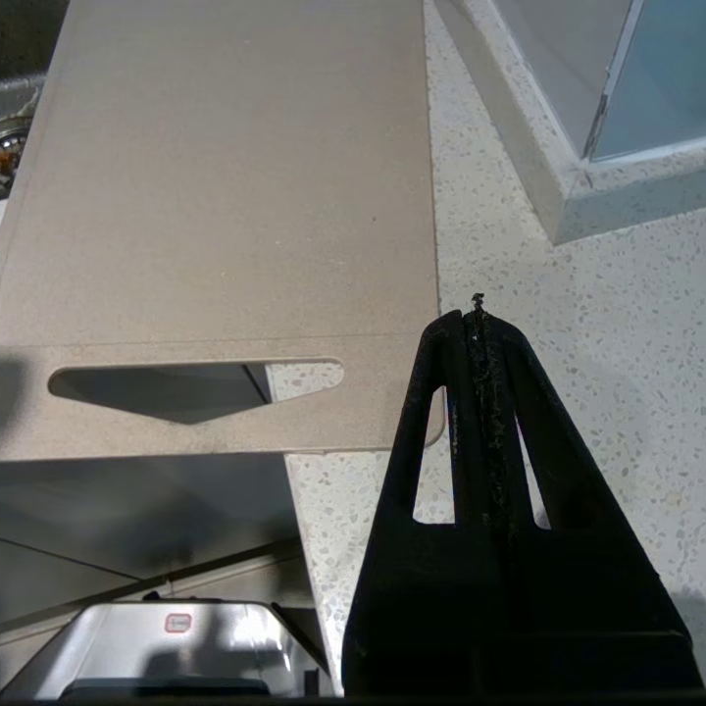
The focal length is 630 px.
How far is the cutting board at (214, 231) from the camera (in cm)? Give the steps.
Physical size ≈ 26.2 cm
Edges: (0, 231), (433, 231)
Size in the image = 433 - 0 = 433 px
Depth = focal length * physical size / size in the image = 630 * 26.2 / 433 = 38.1 cm
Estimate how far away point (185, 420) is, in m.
0.316
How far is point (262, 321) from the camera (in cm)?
35.1
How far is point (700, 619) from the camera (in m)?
0.283
